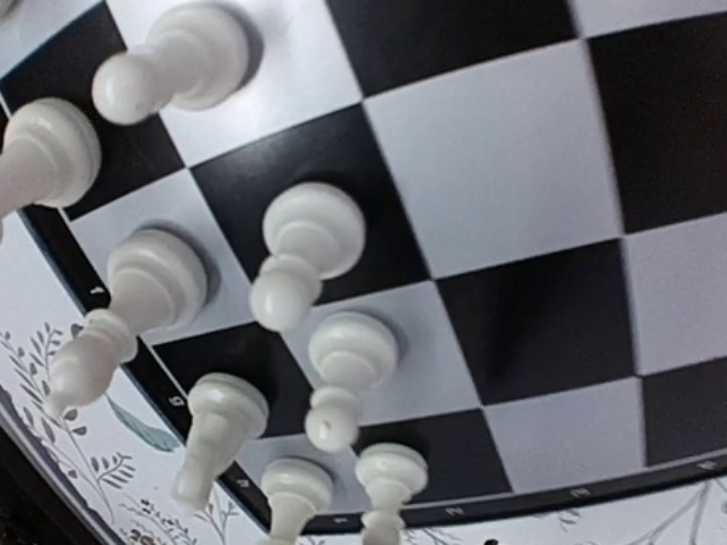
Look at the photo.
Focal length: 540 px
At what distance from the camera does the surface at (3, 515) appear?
Its depth is about 0.220 metres.
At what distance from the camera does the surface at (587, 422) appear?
Its depth is about 0.100 metres.
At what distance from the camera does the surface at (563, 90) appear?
Its depth is about 0.067 metres.
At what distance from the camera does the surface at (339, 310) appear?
Its depth is about 0.095 metres.
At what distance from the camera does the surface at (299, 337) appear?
Its depth is about 0.100 metres.
